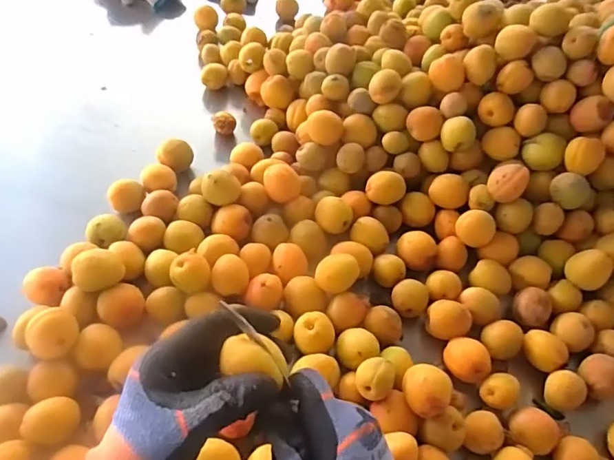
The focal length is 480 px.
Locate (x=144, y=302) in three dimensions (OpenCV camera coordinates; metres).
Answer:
(-0.171, 0.076, 0.509)

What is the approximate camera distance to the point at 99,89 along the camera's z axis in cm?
74.4

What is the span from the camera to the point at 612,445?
1.490 ft

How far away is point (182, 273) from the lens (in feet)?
1.63

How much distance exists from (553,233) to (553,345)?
150 millimetres

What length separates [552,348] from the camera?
0.49 metres

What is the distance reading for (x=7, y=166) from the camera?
65.2 centimetres

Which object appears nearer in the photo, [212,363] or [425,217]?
[212,363]

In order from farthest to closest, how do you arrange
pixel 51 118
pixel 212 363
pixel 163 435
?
pixel 51 118, pixel 212 363, pixel 163 435

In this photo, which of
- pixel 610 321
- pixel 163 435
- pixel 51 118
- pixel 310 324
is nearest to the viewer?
pixel 163 435

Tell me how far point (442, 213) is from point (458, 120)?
4.42 inches

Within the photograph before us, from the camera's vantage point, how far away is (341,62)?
0.65 meters

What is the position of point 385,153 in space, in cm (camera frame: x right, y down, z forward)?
(9.9, -9.7, 61.3)

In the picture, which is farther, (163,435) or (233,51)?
(233,51)

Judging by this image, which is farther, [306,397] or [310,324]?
[310,324]

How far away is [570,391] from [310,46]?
0.55 metres

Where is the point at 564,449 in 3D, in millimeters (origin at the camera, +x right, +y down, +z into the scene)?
(235, 200, 441)

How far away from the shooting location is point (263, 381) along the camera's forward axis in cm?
28.8

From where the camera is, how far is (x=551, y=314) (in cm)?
53.5

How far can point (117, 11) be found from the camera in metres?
0.91

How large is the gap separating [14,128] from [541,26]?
27.65 inches

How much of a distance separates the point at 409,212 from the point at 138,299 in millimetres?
331

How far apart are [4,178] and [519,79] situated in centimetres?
67.2
